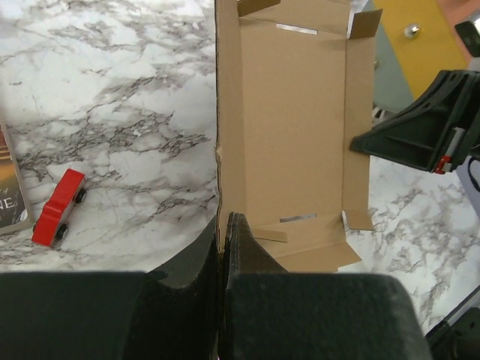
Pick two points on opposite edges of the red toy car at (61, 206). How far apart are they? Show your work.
Real size ≈ 7.0 cm
Opposite edges: (42, 244), (79, 172)
Size in the image = √((79 - 42)² + (244 - 172)²) = 81 px
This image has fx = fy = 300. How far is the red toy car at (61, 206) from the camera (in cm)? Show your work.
Depth = focal length × real size / size in the image = 300 × 7.0 / 81 = 25.9 cm
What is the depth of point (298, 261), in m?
0.301
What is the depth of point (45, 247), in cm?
27.3
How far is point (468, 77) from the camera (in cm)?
26.8
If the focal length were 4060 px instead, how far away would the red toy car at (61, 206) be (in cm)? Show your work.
Depth = focal length × real size / size in the image = 4060 × 7.0 / 81 = 350.9 cm
